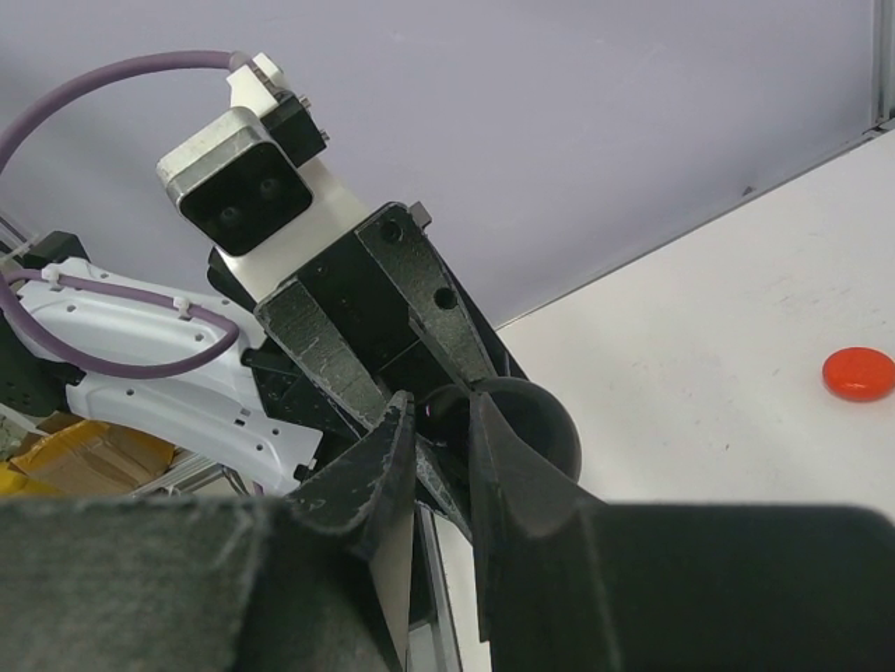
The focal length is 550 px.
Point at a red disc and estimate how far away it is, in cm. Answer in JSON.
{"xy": [859, 374], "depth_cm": 43.3}
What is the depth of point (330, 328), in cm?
19.8
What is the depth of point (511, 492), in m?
0.081
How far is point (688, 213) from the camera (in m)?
0.763
